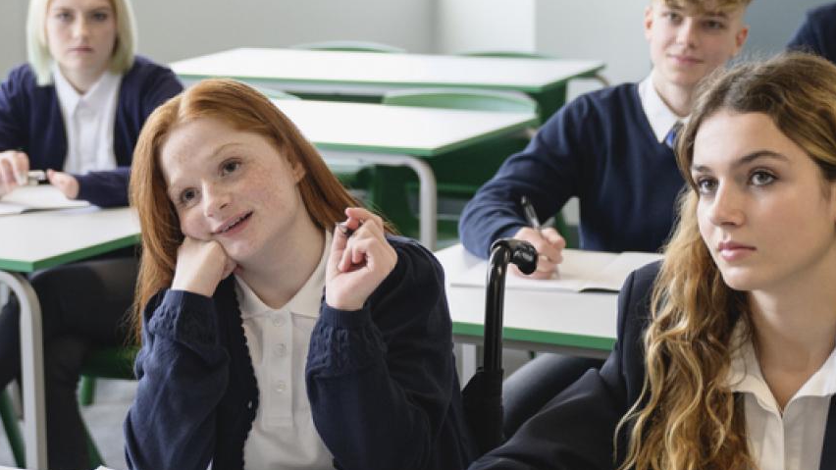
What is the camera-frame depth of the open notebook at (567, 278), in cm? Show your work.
Opposite edges: (439, 255), (657, 260)
Actual span parallel to the image plane: about 37.6 cm
Span in pixels = sqrt((657 - 439)^2 + (260 - 255)^2) = 218 px
Focal length: about 1770 px
Depth = focal length * actual span / span in pixels = 1770 * 37.6 / 218 = 305.3 cm
